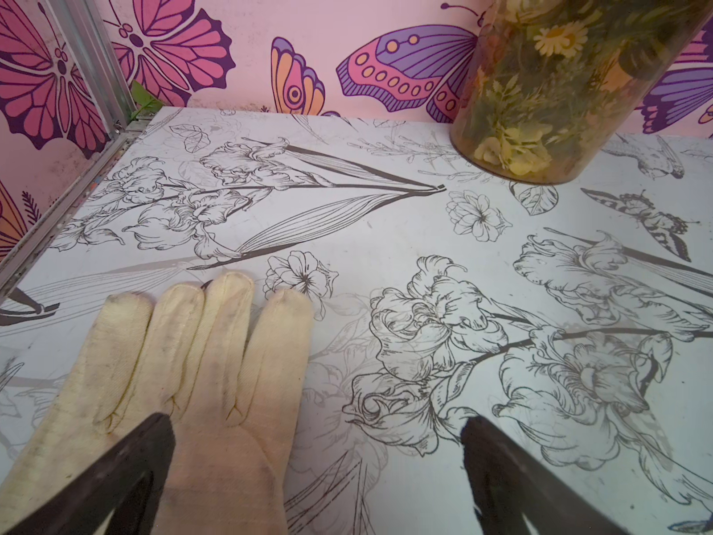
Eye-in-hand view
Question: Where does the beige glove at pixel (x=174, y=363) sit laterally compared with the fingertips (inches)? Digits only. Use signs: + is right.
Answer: -3.2

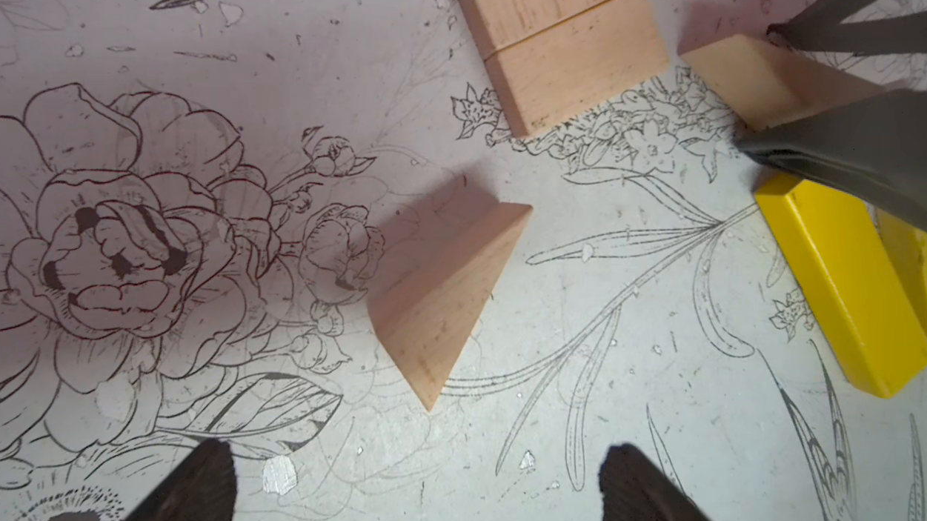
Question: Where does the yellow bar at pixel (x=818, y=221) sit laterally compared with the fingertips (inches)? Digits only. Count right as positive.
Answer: +6.0

